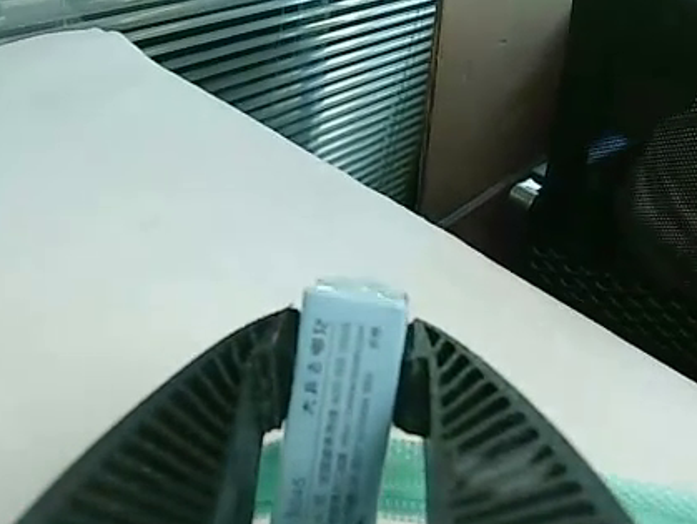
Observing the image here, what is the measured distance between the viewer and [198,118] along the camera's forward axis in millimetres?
646

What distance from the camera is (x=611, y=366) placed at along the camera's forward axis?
479mm

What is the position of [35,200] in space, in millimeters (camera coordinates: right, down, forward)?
(-216, -43, 525)

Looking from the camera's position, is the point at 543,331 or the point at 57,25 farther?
the point at 57,25

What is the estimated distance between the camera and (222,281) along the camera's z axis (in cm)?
48.6

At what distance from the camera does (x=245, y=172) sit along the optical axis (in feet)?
1.942

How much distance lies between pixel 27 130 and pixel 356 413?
0.541 meters

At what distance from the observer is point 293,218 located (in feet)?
1.810

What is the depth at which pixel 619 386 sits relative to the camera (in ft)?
1.528

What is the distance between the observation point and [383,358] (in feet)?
0.425

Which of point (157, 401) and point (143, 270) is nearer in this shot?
point (157, 401)

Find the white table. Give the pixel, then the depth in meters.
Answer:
(35, 220), 0.508 meters

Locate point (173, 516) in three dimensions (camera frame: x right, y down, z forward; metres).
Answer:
(-0.020, 0.029, 0.089)

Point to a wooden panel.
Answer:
(518, 5)

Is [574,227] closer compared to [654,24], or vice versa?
[654,24]

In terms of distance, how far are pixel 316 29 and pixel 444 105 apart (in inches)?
13.99

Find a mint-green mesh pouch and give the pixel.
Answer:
(651,513)

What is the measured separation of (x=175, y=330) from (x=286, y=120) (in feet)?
2.614

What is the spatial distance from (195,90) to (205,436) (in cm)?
62.2

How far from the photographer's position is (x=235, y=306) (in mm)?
469
